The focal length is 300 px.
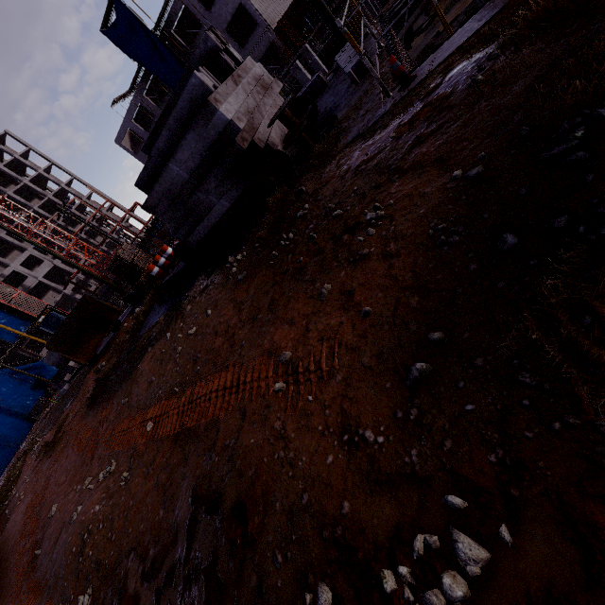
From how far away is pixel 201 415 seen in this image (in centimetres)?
391

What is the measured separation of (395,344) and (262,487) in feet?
5.17

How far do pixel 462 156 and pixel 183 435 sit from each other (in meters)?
4.56

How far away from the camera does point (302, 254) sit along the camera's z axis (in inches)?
177

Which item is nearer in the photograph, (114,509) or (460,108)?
(460,108)

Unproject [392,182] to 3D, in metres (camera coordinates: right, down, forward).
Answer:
(1.08, -1.44, 3.63)

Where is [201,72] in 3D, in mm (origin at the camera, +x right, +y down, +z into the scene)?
(-2258, -5163, 6785)

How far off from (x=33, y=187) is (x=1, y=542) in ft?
222

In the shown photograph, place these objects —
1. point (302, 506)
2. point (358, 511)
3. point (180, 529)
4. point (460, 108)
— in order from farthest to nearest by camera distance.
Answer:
1. point (460, 108)
2. point (180, 529)
3. point (302, 506)
4. point (358, 511)

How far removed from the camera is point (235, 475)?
2.75m

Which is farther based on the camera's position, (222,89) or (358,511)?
(222,89)

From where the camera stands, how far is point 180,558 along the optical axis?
9.54 feet

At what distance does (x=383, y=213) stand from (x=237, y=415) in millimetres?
2757

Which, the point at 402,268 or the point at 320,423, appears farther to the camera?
the point at 402,268

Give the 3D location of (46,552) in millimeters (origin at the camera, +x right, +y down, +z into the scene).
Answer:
(-4745, 4640, 5613)

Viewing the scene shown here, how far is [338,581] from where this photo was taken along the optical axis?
1.69m

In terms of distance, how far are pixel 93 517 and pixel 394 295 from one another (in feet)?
17.9

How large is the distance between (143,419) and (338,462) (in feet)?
15.8

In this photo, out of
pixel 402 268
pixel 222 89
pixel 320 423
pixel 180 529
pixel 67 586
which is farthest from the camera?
pixel 222 89

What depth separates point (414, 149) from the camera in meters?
3.65

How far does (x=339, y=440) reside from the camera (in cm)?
221

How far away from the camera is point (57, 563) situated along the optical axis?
15.4 ft

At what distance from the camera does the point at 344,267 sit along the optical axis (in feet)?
11.3
